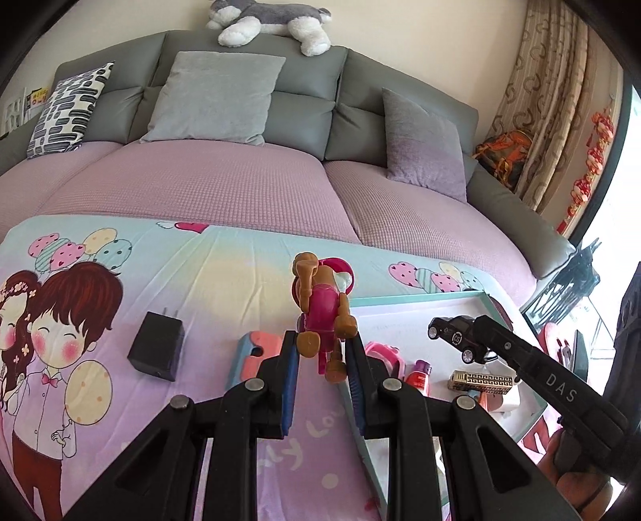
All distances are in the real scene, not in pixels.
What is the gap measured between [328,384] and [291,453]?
0.075 metres

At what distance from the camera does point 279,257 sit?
1.041 feet

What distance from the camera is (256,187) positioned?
45.8 centimetres

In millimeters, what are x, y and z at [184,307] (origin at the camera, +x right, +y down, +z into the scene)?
(-138, 32, 223)

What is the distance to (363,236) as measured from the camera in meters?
0.496

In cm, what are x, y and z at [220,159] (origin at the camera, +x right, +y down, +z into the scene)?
(-23.9, -28.1, 51.2)

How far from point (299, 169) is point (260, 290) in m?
0.457

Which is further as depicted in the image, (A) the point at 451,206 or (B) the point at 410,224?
(A) the point at 451,206

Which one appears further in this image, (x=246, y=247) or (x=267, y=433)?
(x=246, y=247)

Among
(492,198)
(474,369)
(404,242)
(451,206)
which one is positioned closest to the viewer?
(474,369)

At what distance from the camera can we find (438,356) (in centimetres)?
26.2

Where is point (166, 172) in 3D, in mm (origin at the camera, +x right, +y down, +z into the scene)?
(-326, -222, 418)

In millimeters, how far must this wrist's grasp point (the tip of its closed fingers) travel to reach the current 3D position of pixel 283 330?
120

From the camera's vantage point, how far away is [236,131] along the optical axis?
607 mm

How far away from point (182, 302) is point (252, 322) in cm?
7.7

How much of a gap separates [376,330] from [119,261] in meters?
0.323

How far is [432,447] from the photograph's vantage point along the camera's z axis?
0.159 ft

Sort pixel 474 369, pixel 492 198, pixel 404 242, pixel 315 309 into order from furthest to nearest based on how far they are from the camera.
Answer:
1. pixel 492 198
2. pixel 404 242
3. pixel 474 369
4. pixel 315 309

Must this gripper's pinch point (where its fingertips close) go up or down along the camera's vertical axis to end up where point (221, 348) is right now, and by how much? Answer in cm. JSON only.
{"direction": "down", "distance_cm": 3.3}

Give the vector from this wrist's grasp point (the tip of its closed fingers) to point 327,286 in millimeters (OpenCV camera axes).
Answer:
(4, -29, -6)

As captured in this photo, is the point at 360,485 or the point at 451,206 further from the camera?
the point at 451,206

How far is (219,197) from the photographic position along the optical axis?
40.0 centimetres

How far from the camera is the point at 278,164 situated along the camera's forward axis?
1.914 ft

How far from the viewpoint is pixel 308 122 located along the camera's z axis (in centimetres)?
76.0

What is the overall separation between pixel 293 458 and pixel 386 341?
0.523 ft

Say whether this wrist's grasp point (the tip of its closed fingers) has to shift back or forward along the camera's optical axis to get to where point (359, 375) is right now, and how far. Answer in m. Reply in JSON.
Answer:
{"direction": "back", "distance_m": 0.046}

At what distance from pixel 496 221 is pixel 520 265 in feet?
0.972
